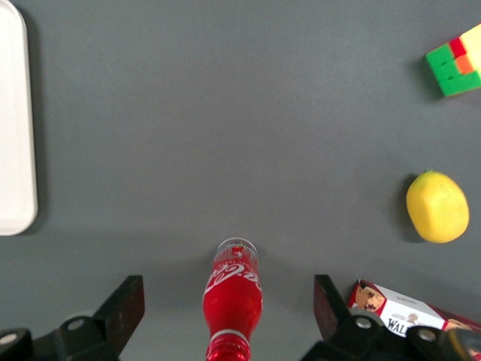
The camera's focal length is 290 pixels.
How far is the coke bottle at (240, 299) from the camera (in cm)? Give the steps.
Physical size ≈ 4.9 cm
Opposite edges: (203, 299), (262, 299)
Apparent size = 262 - 203 = 59 px
Distance = focal length × physical size / apparent size = 290 × 4.9 / 59 = 24.1 cm
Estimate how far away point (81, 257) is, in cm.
35.0
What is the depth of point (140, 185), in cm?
34.3
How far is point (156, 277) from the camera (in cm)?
35.5
